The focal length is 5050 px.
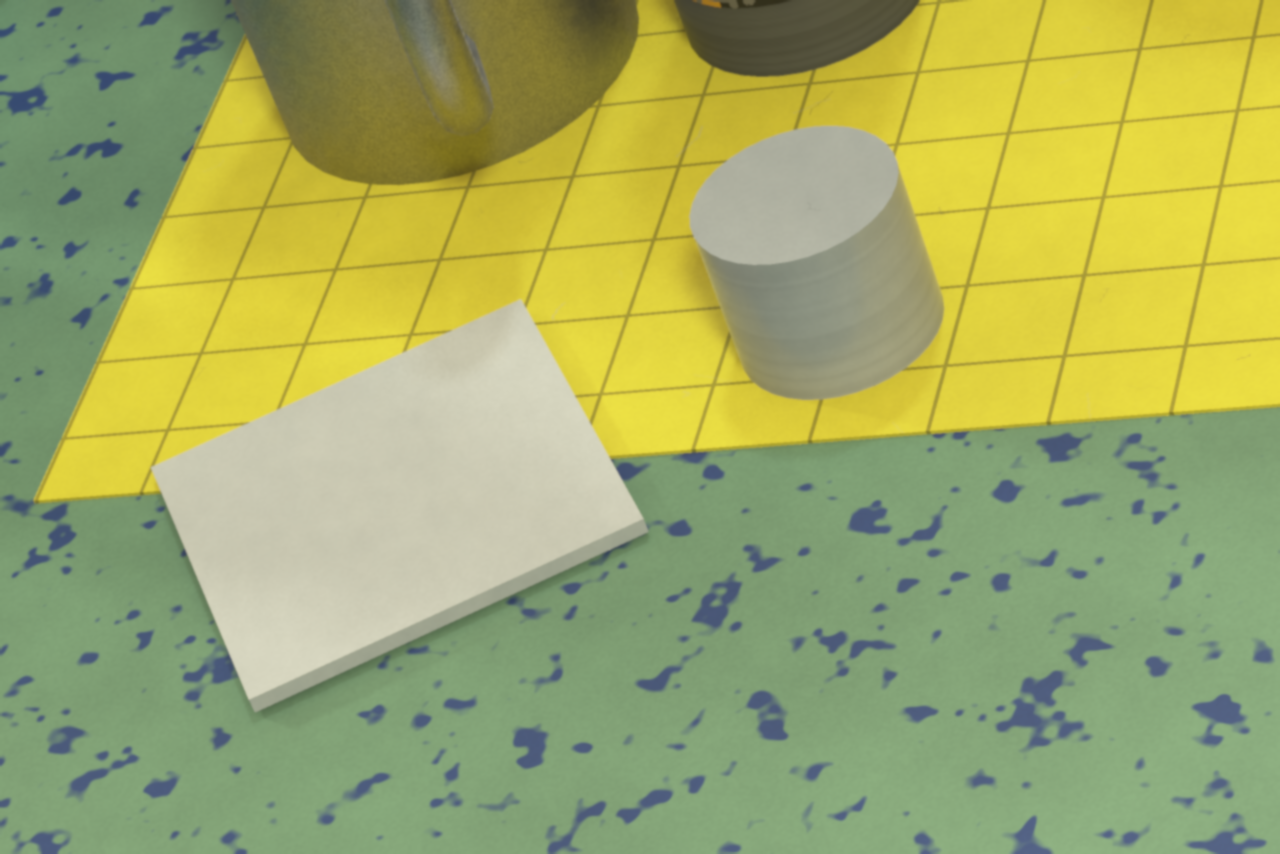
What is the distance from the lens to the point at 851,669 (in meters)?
0.746

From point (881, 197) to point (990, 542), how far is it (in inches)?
2.38

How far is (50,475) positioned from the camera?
84.2 cm

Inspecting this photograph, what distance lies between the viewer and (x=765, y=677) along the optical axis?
751mm

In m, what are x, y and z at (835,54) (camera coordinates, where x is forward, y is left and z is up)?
(0.864, -0.033, 0.064)

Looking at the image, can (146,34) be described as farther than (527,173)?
Yes

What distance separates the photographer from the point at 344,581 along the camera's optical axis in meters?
0.792

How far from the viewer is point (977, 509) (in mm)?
765

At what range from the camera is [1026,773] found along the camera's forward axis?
28.28 inches

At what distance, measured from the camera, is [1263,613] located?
28.69 inches

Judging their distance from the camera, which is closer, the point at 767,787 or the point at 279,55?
the point at 767,787

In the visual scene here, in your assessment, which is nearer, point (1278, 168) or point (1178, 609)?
point (1178, 609)

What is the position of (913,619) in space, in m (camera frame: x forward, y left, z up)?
(0.751, -0.041, -0.029)

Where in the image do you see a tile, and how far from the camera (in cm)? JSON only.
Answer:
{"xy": [394, 504], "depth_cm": 80.3}

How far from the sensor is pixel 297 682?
77.8 cm

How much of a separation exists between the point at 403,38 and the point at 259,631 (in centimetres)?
10.0

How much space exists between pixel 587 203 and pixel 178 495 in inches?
3.49

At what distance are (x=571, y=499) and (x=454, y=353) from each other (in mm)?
49
